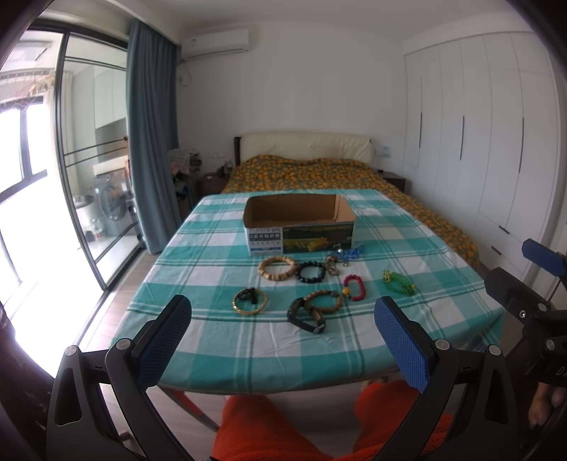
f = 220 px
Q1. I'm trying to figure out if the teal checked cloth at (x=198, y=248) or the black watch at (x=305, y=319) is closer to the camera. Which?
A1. black watch

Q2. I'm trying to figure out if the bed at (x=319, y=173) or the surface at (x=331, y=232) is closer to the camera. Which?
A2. surface at (x=331, y=232)

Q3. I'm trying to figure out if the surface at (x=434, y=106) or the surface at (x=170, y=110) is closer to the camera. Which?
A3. surface at (x=434, y=106)

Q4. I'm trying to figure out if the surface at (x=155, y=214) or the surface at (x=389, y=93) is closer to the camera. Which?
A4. surface at (x=155, y=214)

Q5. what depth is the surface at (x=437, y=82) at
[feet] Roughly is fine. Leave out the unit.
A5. 5

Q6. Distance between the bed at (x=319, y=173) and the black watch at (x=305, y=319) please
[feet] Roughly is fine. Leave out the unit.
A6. 7

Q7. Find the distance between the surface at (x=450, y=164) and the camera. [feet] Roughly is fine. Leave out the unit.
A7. 6

